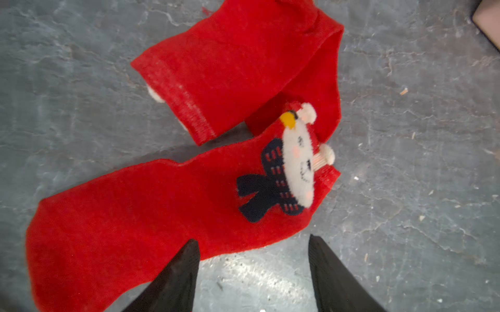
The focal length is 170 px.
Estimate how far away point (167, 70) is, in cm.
11.5
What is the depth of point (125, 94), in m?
0.128
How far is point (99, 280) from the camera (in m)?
0.118
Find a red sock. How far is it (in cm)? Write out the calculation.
Pixel: (256, 56)
Edge pixels: (140, 73), (336, 69)
Span in pixels = √((336 - 140)² + (73 - 69)²) = 196 px
True span ≈ 14.8 cm
Depth = focal length · true span / span in pixels = 170 · 14.8 / 196 = 12.8 cm
